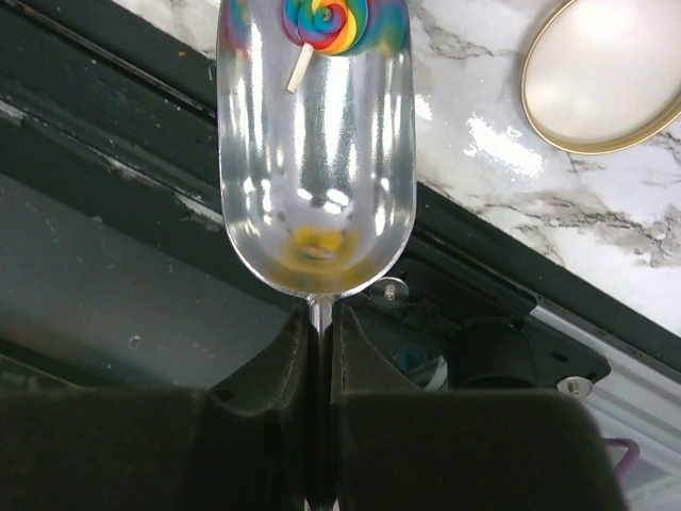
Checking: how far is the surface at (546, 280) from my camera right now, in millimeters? ~306 mm
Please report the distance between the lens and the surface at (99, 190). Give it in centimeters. ~31.0 cm
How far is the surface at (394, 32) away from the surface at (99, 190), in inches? ~10.6 in
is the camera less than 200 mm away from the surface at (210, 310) no
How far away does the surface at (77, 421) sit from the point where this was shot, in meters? ~0.033 m
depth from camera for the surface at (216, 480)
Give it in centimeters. ~3.8 cm
